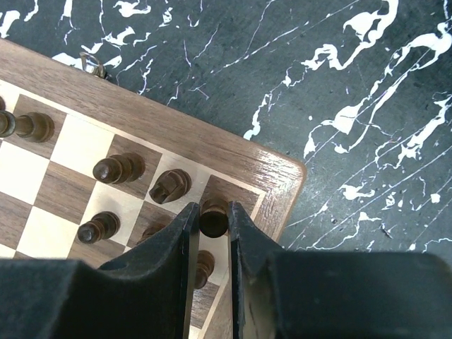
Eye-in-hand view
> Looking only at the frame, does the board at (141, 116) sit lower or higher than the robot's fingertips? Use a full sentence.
The board at (141, 116) is higher in the frame.
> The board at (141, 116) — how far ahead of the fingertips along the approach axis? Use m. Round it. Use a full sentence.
The forward distance from the fingertips along the gripper's axis to the board at (141, 116) is 0.06 m.
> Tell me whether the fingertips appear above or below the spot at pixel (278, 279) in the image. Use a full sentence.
In the image, the fingertips are above the spot at pixel (278, 279).
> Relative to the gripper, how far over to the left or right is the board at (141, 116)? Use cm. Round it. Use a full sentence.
Taken left-right from the claw, the board at (141, 116) is located 4 cm left.
